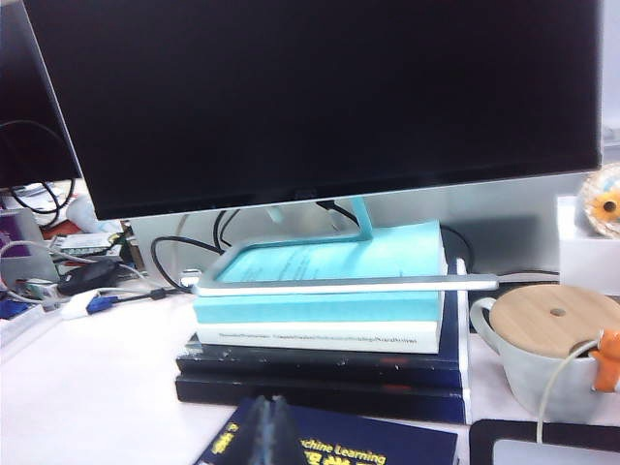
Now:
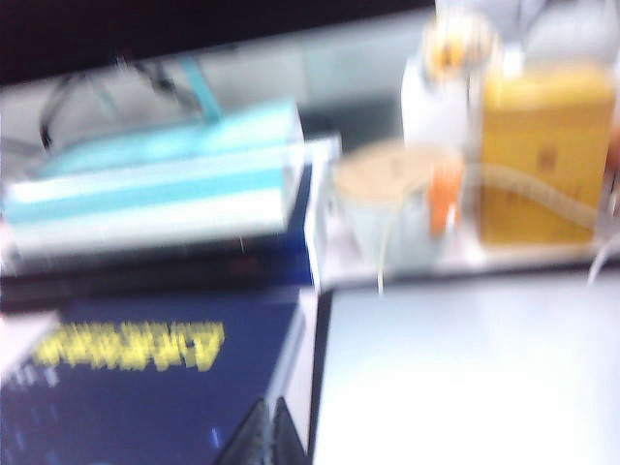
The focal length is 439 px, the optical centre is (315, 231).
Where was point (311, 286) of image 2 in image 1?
[463, 426]
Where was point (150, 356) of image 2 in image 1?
out of view
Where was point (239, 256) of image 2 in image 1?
[394, 383]
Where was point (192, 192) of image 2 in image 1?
[354, 314]
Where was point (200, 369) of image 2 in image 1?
out of view
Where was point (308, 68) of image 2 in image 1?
[452, 191]
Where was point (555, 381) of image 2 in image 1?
out of view
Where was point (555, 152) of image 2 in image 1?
out of view
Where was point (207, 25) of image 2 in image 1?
[383, 174]
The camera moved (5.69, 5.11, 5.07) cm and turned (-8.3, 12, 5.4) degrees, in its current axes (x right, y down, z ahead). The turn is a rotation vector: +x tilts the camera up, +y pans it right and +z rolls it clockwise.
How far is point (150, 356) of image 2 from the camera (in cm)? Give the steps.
Same point in image 1: out of view, so can't triangulate
Depth by eye: about 29.7 cm
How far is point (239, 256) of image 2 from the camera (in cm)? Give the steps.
Same point in image 1: (394, 383)
Lens distortion: small
With the camera's turn undone = (394, 383) rotated by (8.3, -12, -5.4) degrees = (310, 309)
Disparity in x = 310 - 239 = 71 px
Pixels from centre = 310 - 315 = -5 px
Depth = (focal length * move right - pixels from centre * move ahead) / disparity = (439 * 5.69 - (-5) * 5.07) / 71 = (2497.91 - (-25.35)) / 71 = 2523.26 / 71 = 35.5 cm
